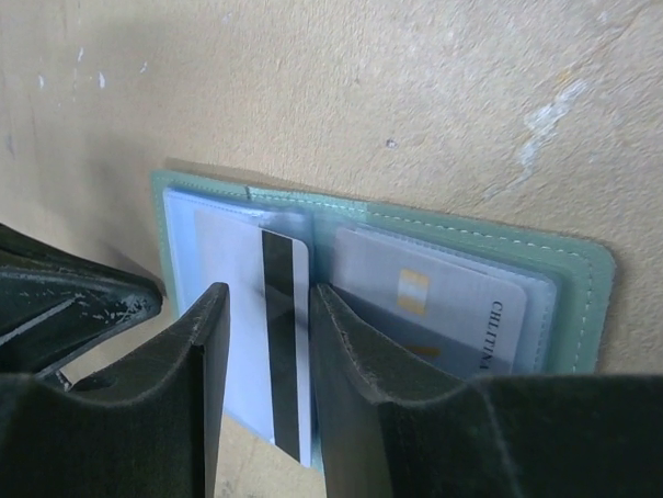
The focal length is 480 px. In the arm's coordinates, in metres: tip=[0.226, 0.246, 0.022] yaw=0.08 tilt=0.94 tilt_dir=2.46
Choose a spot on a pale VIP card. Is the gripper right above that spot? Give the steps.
Pale VIP card: pixel (444, 308)
Where the gripper would land: (280, 286)
Error right in the image ≈ 0.053 m
Error up in the image ≈ 0.009 m (measured parallel to the ground, though from here the point appears below the landing spot)
Image right, in the arm's axes = (cos(yaw), sin(yaw)) = (cos(0.08), sin(0.08)) = (0.997, 0.080)
Image up, in the arm's axes = (-sin(yaw), cos(yaw)) = (-0.080, 0.997)
Move = error right × image right + error up × image up = 0.053 × (0.997, 0.080) + 0.009 × (-0.080, 0.997) = (0.052, 0.013) m
Goal = tip + move = (0.226, 0.246) + (0.052, 0.013) = (0.278, 0.259) m
Length of the move = √(0.052² + 0.013²) = 0.054 m
Lined up (within 0.02 m)? 0.054 ≥ 0.02, so no
